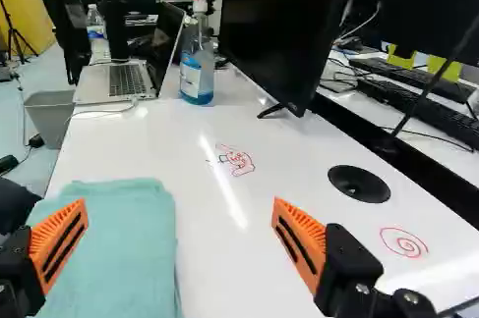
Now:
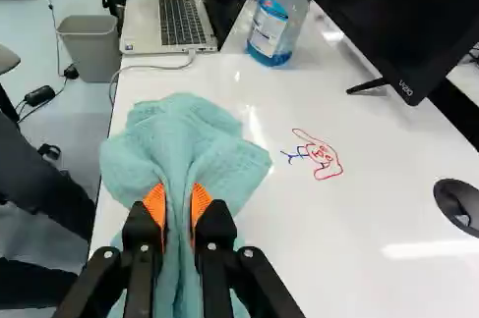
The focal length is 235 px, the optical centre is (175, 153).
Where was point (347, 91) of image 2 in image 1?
[258, 117]
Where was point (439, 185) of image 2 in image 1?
[332, 171]
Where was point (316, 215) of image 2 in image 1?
[233, 201]
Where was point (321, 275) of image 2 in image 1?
[237, 243]
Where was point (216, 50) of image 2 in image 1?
[155, 97]
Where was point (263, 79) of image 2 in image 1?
[192, 113]
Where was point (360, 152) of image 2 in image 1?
[268, 155]
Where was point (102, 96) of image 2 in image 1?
hidden
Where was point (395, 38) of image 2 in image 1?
[279, 74]
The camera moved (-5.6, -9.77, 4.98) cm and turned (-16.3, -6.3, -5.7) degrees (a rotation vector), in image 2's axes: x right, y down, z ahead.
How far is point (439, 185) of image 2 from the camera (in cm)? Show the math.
Match in image 1: (332, 171)
Lens distortion: too large to triangulate
Estimated depth ~ 32.2 cm
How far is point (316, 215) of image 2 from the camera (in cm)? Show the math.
Match in image 1: (233, 201)
Lens distortion: small
With the camera's turn undone = (233, 201) rotated by (16.3, 6.3, 5.7) degrees = (258, 141)
Parallax in y = 141 - 215 = -74 px
Pixels from centre = 141 - 153 = -12 px
Depth = (focal length * move down - pixels from centre * move ahead) / parallax = (235 * (-9.77) - (-12) * 4.98) / (-74) = (-2295.95 - (-59.76)) / (-74) = -2236.19 / (-74) = 30.2 cm
